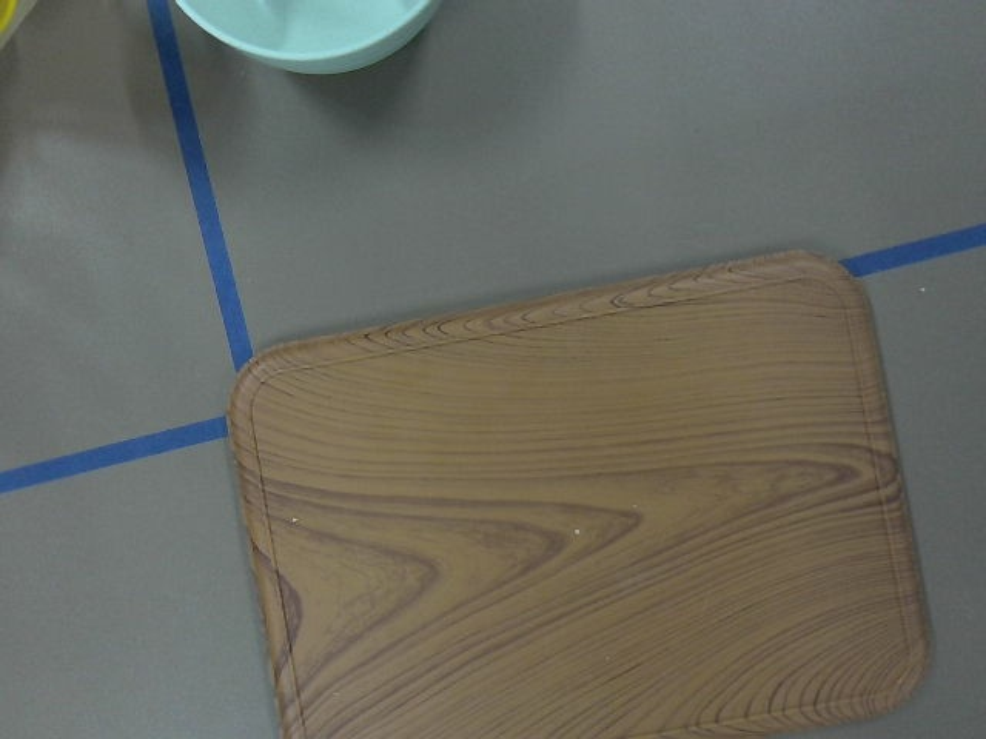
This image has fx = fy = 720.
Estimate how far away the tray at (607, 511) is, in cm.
32.9
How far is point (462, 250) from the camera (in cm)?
34.4
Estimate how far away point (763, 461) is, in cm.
32.5
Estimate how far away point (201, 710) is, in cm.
33.5
